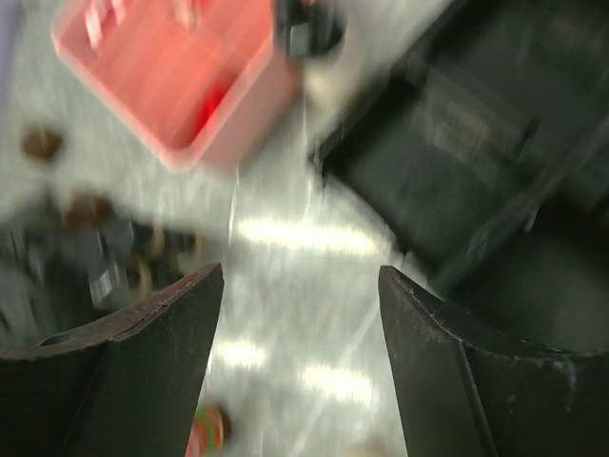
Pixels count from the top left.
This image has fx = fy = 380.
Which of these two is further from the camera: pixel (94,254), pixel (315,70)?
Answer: Pixel (94,254).
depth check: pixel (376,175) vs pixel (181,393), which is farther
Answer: Pixel (376,175).
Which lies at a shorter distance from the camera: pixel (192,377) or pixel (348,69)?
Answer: Pixel (192,377).
